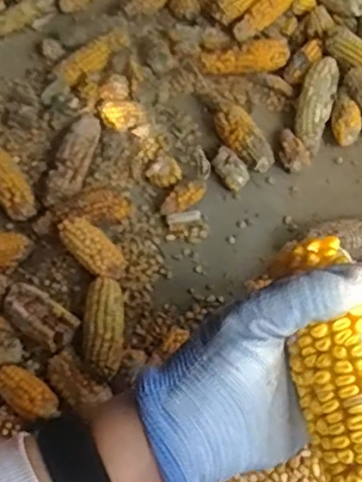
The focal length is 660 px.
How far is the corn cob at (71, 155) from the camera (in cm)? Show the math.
Edge pixels: (89, 114), (55, 204)
Real span: about 12.7 cm
Apparent span = sqrt((89 - 55)^2 + (204 - 114)^2) = 96 px
Depth = focal length * real span / apparent span = 660 * 12.7 / 96 = 87.3 cm
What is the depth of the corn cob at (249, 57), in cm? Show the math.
Edge pixels: (198, 61), (290, 52)
Real span: about 13.5 cm
Apparent span = sqrt((290 - 198)^2 + (61 - 52)^2) = 92 px
Depth = focal length * real span / apparent span = 660 * 13.5 / 92 = 96.8 cm
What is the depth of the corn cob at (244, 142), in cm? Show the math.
Edge pixels: (221, 110), (268, 170)
Real span: about 10.2 cm
Apparent span = sqrt((268 - 221)^2 + (170 - 110)^2) = 76 px
Depth = focal length * real span / apparent span = 660 * 10.2 / 76 = 88.6 cm
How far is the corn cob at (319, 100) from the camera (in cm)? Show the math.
Edge pixels: (329, 56), (304, 146)
Real span: about 13.1 cm
Apparent span = sqrt((329 - 304)^2 + (146 - 56)^2) = 93 px
Depth = focal length * real span / apparent span = 660 * 13.1 / 93 = 93.0 cm
